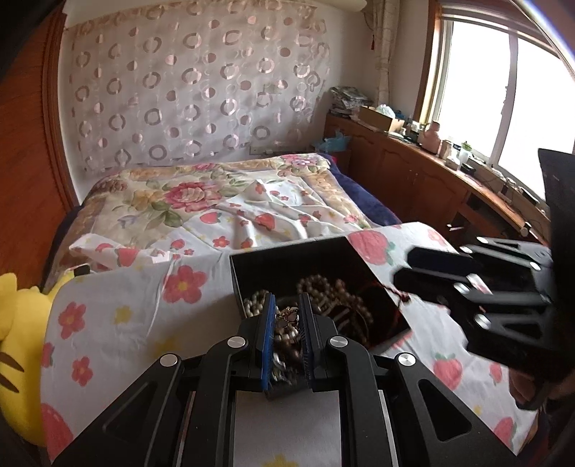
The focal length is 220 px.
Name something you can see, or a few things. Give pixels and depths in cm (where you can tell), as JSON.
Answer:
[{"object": "small metal charm", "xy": [287, 318], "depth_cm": 18.4}, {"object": "cluttered wooden cabinet", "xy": [413, 172], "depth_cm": 125.8}, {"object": "black open box", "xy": [305, 260], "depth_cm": 23.5}, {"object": "red cord bracelet", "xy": [395, 292]}, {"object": "floral quilt", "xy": [179, 194], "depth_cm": 88.8}, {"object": "yellow plush toy", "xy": [18, 323]}]

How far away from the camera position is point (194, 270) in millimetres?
254

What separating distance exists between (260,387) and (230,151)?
203.5 cm

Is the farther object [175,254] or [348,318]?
[175,254]

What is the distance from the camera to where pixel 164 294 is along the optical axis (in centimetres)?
22.2

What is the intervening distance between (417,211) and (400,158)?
39.3 centimetres

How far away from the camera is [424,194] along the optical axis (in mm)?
1221

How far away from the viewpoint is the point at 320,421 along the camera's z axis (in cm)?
14.3

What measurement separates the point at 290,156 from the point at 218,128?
837mm

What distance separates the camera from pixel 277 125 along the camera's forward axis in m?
1.803

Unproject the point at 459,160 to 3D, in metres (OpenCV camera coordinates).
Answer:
(1.208, -0.590, 1.112)

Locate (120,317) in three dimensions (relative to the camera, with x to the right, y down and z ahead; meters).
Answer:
(-0.187, 0.082, 0.186)

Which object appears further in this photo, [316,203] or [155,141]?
[155,141]

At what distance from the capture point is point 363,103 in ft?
5.537

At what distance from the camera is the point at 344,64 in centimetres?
157.2

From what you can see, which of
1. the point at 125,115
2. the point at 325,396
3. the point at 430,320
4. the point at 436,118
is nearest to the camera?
the point at 325,396

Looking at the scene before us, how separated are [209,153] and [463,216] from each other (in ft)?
6.529

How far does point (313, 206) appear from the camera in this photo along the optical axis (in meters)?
0.853
